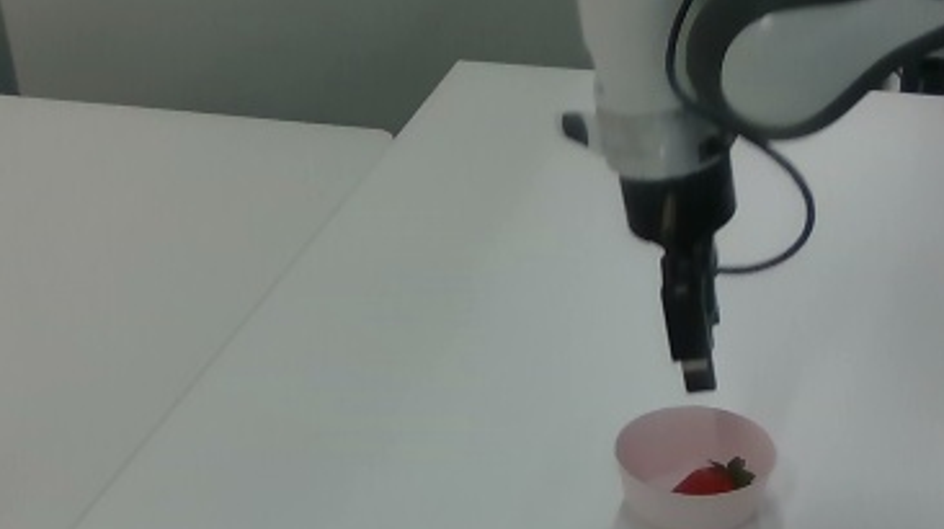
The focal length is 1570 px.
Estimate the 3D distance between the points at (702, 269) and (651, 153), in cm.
10.7
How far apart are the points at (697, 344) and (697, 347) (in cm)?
0.3
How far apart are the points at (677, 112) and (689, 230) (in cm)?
9.0
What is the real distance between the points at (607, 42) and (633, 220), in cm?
13.6
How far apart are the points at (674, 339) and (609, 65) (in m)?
0.190
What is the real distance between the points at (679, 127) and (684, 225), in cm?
7.5
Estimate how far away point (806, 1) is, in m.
0.850
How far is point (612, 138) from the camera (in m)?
1.025
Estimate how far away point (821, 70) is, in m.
0.861
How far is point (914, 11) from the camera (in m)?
0.841
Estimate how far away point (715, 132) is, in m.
1.009
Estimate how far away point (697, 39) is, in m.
0.890
